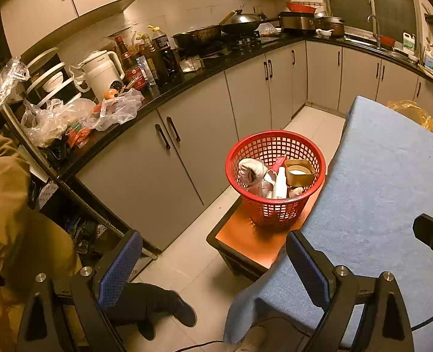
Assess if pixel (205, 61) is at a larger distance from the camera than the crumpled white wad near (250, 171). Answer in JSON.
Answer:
{"estimate": true}
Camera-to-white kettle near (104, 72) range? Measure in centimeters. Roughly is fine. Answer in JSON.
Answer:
{"estimate_cm": 60}
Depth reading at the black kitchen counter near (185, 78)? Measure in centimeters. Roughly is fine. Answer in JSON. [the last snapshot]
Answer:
{"estimate_cm": 68}
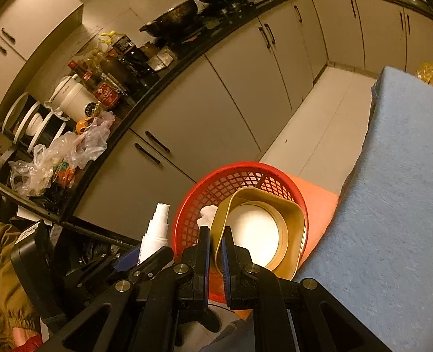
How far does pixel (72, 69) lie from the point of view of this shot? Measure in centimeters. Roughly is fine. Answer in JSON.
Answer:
{"estimate_cm": 45}
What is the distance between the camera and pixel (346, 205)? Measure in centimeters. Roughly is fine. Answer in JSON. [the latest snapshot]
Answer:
{"estimate_cm": 19}
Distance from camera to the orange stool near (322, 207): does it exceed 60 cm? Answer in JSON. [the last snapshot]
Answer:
{"estimate": false}
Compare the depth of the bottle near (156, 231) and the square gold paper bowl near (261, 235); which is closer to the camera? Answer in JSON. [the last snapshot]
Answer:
{"estimate": "square gold paper bowl"}
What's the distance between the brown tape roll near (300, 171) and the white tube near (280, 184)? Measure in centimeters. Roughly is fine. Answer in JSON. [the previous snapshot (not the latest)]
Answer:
{"estimate_cm": 7}
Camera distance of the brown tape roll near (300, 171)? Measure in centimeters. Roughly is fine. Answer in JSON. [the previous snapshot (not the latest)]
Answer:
{"estimate_cm": 39}
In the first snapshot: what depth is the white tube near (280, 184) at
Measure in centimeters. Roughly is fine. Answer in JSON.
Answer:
{"estimate_cm": 36}
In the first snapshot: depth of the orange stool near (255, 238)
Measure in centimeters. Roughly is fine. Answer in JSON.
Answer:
{"estimate_cm": 44}
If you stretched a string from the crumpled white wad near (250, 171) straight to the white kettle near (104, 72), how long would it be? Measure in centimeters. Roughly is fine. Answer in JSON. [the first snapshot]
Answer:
{"estimate_cm": 74}
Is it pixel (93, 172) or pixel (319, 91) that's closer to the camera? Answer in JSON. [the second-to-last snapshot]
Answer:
{"estimate": "pixel (93, 172)"}
